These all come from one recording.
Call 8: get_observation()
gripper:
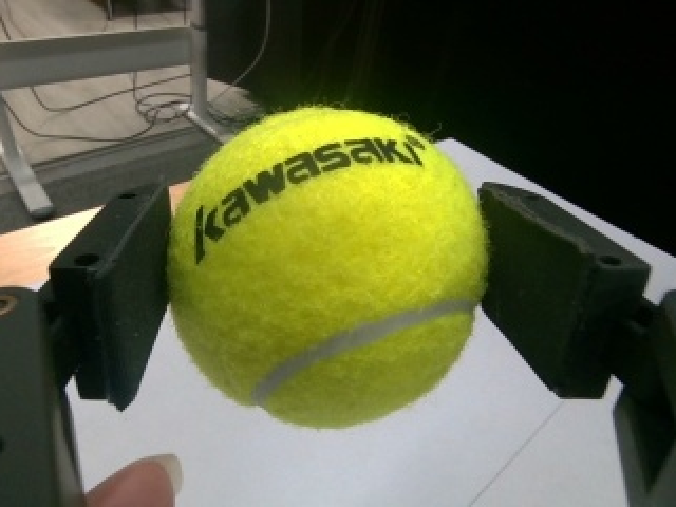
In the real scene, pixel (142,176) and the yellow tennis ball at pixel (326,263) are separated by 176.0 centimetres, point to point.
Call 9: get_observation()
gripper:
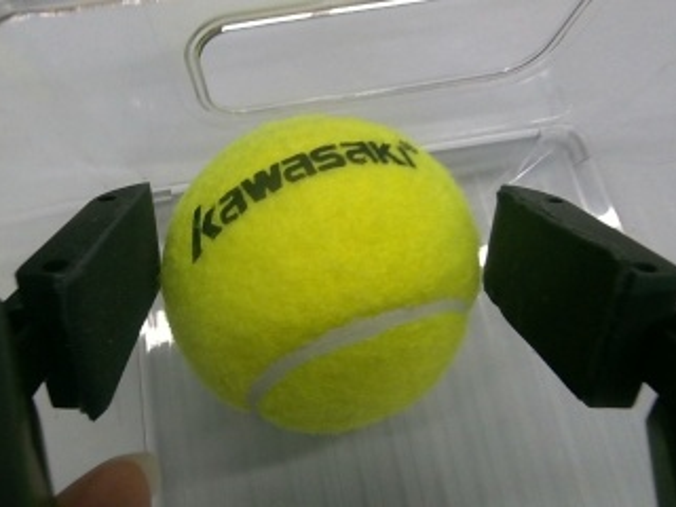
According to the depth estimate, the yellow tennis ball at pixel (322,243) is 6.5 centimetres from the camera.
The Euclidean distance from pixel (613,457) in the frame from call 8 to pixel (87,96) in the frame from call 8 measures 237.3 centimetres.
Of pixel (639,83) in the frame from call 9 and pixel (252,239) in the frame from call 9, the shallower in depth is pixel (252,239) in the frame from call 9.
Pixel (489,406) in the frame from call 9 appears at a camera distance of 12.7 centimetres.
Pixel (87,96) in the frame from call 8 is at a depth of 205.1 centimetres.
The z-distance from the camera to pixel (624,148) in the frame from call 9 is 15.6 centimetres.
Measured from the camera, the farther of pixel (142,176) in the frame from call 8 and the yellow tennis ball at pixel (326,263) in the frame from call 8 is pixel (142,176) in the frame from call 8.
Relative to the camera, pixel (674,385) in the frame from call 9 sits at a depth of 6.5 centimetres.
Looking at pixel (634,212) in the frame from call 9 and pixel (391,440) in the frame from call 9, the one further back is pixel (634,212) in the frame from call 9.
